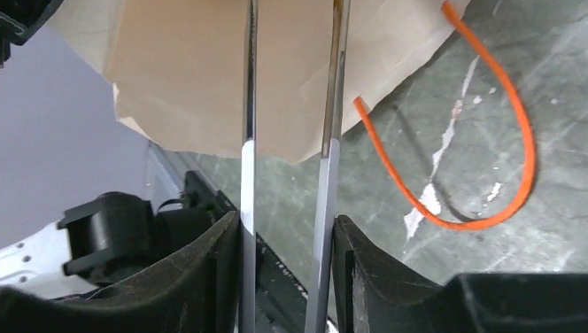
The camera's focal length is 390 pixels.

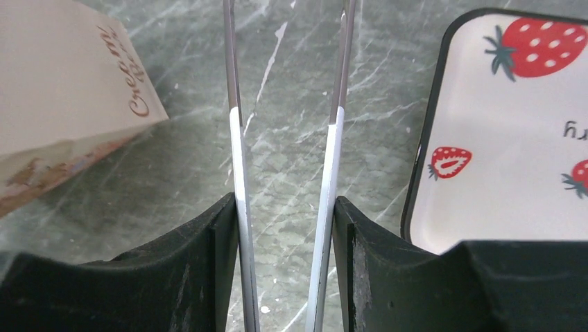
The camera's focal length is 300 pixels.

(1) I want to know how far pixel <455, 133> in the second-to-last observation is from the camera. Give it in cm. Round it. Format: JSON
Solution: {"value_cm": 21}
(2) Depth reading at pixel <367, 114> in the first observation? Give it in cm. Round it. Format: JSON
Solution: {"value_cm": 24}
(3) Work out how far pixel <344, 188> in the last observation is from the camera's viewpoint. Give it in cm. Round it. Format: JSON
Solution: {"value_cm": 30}
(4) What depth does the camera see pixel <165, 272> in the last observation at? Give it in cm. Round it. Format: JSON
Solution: {"value_cm": 6}
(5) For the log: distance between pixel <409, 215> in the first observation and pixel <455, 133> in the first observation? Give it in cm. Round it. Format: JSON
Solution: {"value_cm": 6}
